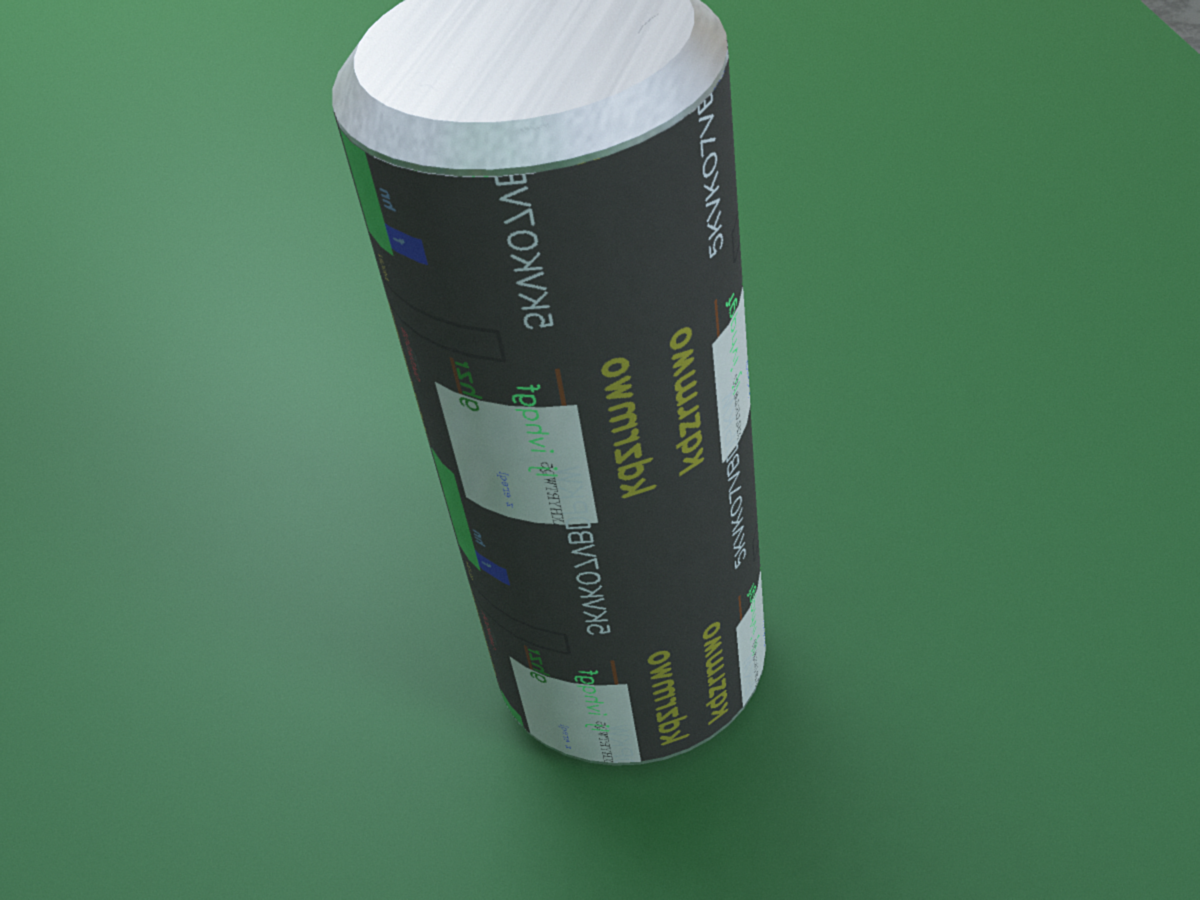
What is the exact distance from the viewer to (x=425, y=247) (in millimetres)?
173

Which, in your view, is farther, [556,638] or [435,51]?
[556,638]

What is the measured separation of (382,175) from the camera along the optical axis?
0.169 metres

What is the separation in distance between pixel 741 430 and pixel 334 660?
0.112m

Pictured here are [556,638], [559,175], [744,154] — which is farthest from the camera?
[744,154]

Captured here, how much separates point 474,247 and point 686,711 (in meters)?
0.104

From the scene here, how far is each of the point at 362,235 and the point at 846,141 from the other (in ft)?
0.475

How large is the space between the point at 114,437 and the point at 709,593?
0.185m

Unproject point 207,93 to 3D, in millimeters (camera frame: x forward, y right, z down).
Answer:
(471, -137, -125)

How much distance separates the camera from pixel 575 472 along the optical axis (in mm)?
195

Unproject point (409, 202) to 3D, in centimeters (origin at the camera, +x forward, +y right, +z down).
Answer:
(16.9, -2.4, -3.1)

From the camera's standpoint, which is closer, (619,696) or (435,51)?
(435,51)

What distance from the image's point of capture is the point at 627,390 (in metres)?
0.186

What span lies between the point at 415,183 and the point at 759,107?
0.893ft

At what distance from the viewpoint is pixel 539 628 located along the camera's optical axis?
22.3 centimetres

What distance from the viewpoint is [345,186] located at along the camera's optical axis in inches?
16.29

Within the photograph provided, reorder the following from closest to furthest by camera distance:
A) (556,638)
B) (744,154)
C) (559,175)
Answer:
(559,175), (556,638), (744,154)

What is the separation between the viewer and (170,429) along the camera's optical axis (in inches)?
13.33

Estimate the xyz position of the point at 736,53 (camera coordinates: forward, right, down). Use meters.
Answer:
(0.445, 0.045, -0.131)

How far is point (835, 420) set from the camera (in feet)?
1.021

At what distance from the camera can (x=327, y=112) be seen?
1.476ft

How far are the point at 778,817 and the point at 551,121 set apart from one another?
0.446 feet

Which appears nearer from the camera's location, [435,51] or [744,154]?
[435,51]
